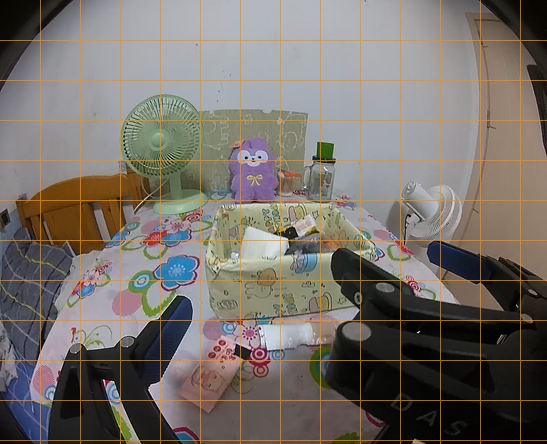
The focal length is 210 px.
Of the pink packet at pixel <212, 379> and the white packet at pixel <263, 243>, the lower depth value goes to the pink packet.
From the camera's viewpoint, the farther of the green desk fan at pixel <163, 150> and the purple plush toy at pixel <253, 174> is the purple plush toy.
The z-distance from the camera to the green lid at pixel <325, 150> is 22 in.
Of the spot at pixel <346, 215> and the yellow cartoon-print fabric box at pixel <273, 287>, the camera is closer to the yellow cartoon-print fabric box at pixel <273, 287>.
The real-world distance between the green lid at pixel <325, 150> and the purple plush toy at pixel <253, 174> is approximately 9 in.
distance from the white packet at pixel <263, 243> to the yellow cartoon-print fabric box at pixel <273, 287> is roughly 3 in
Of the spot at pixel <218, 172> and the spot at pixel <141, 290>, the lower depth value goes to the spot at pixel <141, 290>.
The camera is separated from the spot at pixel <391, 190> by 32 in.
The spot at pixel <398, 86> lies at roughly 23 in from the camera.
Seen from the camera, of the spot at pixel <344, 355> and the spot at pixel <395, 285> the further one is the spot at pixel <395, 285>.
